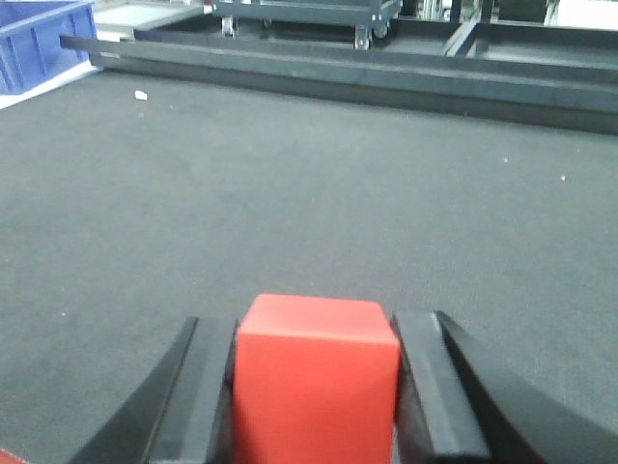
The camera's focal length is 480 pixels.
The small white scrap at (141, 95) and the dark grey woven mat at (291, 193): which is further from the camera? small white scrap
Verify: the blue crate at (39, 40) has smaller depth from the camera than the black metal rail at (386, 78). nope
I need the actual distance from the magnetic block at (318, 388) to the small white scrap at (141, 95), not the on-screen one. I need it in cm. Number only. 114.5
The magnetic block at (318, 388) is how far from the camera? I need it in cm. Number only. 9.8
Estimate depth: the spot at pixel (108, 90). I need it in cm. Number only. 116.2
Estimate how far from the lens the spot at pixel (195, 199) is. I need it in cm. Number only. 73.1
